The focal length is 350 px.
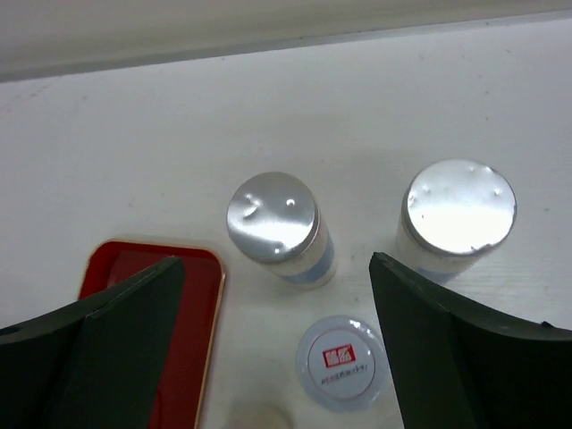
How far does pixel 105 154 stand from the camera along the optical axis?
1.514 ft

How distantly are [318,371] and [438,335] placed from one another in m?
0.17

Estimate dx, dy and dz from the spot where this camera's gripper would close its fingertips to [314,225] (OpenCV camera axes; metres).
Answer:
(0.021, -0.014, 0.063)

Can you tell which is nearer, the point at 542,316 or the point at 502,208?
the point at 502,208

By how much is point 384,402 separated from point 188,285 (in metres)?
0.22

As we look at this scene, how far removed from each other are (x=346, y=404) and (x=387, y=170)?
0.23 meters

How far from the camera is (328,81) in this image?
418 millimetres

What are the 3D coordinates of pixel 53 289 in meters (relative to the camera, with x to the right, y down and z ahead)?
(-0.278, 0.085, 0.412)

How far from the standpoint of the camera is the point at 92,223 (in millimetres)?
429

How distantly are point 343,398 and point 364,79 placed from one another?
0.34 meters

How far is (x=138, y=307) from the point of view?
104 millimetres

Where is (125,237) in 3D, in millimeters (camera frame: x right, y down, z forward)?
(-191, 23, 412)

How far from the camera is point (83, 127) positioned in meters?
0.49

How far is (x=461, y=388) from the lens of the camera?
72 mm

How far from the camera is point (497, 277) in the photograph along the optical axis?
1.021 feet

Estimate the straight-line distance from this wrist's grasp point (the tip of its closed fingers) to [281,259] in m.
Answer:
0.06

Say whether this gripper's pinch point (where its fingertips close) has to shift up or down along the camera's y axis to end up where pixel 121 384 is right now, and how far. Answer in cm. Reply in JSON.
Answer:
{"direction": "down", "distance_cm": 2.6}

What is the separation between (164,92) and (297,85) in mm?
185

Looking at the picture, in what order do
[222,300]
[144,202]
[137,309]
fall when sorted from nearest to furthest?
[137,309], [222,300], [144,202]

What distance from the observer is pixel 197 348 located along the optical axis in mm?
351

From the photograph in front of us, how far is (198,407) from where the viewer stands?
32.6 centimetres

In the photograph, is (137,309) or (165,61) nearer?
(137,309)

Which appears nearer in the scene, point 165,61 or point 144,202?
point 144,202

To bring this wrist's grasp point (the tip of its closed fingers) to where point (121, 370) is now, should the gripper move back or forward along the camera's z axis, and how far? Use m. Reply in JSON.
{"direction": "back", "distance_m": 0.055}

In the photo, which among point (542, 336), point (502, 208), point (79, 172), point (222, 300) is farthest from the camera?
point (79, 172)

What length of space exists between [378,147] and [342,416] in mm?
264

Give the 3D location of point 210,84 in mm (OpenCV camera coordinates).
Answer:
(-101, -174, 458)
